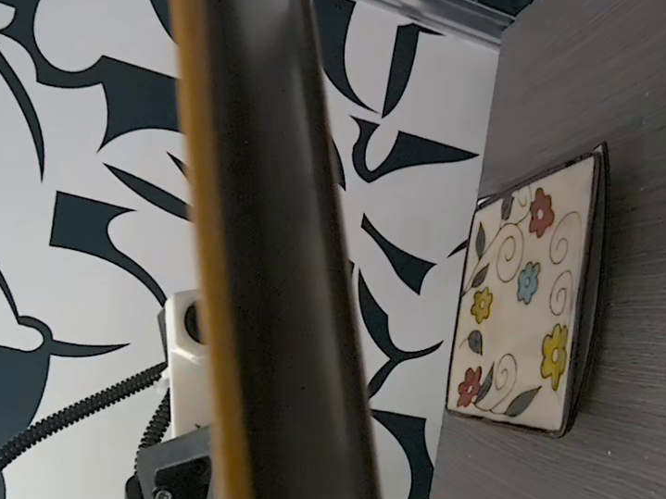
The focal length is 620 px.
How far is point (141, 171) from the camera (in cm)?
69.4
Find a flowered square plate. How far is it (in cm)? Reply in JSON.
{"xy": [536, 229], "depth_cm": 56.0}
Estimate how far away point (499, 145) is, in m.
0.707
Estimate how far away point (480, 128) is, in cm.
81.3
